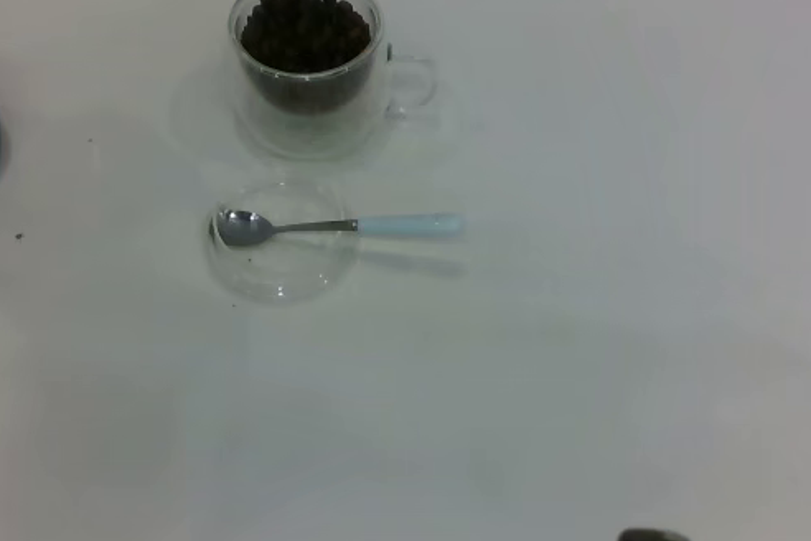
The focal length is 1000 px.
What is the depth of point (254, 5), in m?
0.572
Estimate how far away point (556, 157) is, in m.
0.606
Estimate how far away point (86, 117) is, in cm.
61.8
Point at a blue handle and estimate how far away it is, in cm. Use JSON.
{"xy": [447, 225], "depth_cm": 58.0}
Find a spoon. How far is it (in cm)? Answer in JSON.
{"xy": [241, 226], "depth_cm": 57.7}
